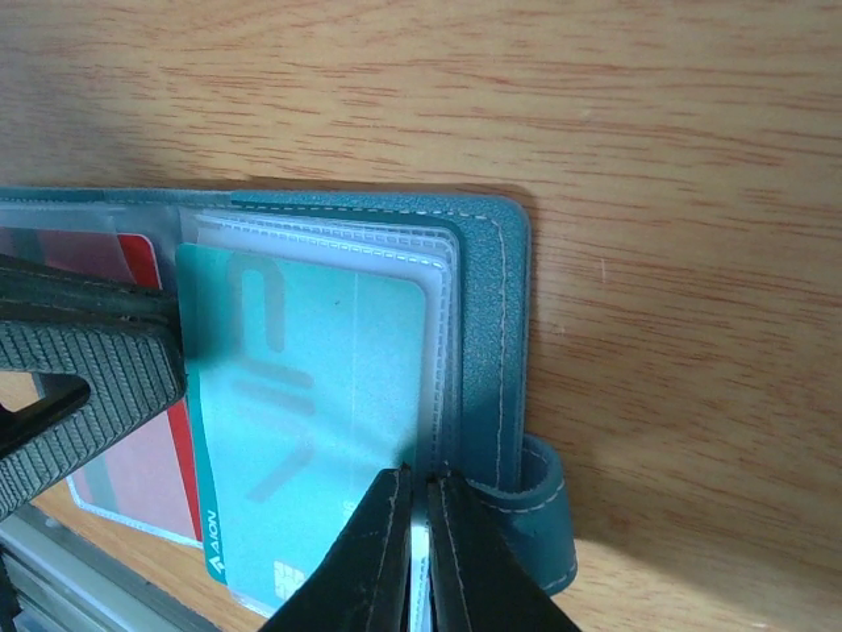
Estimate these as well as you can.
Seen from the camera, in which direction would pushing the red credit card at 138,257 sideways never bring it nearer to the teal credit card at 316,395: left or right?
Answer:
Left
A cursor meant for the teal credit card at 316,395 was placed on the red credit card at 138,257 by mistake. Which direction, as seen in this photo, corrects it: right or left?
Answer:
Right
